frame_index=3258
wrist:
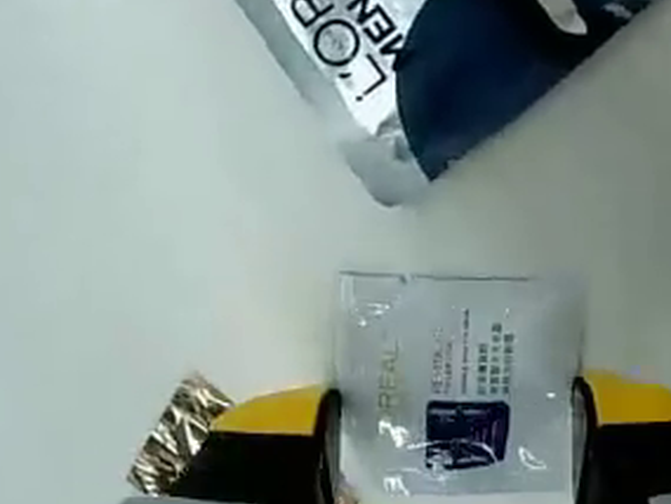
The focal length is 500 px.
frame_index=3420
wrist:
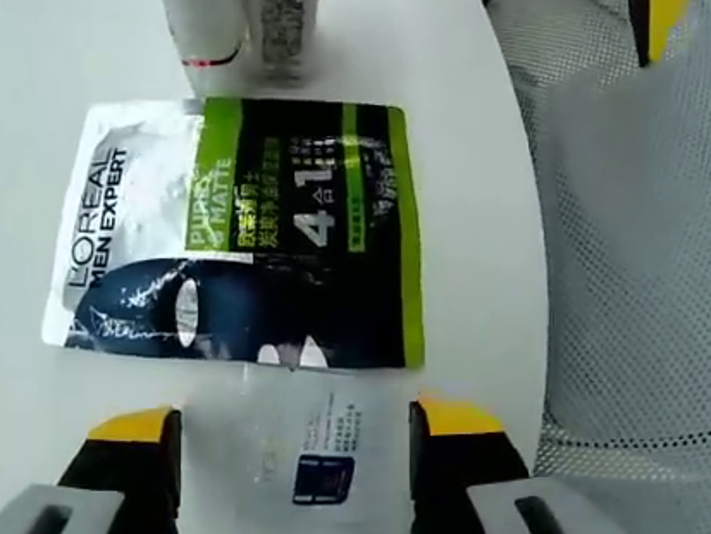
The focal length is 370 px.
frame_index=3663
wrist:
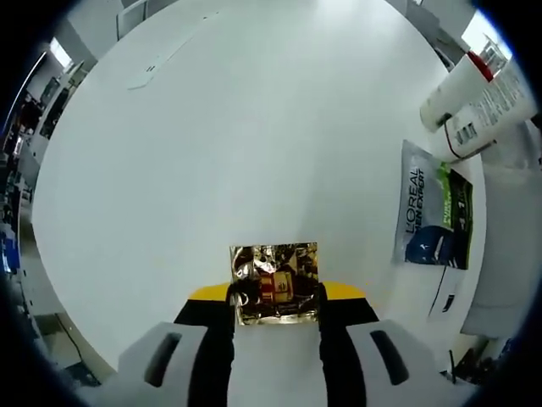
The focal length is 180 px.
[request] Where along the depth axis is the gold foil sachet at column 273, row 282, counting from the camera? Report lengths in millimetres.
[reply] Its depth is about 112 mm.
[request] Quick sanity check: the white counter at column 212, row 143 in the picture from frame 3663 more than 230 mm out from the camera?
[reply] no
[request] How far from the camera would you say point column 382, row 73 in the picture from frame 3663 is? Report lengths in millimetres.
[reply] Roughly 162 mm from the viewpoint.
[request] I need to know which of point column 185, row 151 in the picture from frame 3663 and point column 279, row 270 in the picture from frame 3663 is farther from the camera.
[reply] That's point column 185, row 151 in the picture from frame 3663.
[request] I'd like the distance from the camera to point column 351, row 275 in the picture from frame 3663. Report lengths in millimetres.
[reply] Roughly 120 mm.
